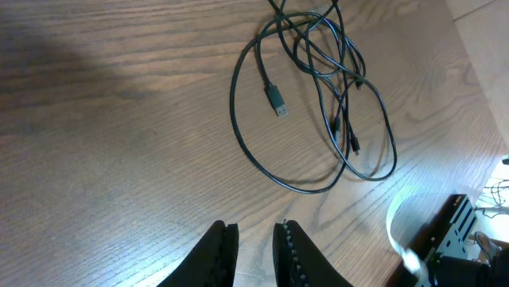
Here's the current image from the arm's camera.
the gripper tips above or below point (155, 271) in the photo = above
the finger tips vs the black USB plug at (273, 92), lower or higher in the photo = lower
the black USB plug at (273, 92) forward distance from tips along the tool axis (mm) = 255
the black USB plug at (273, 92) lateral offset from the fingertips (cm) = 2.1 right
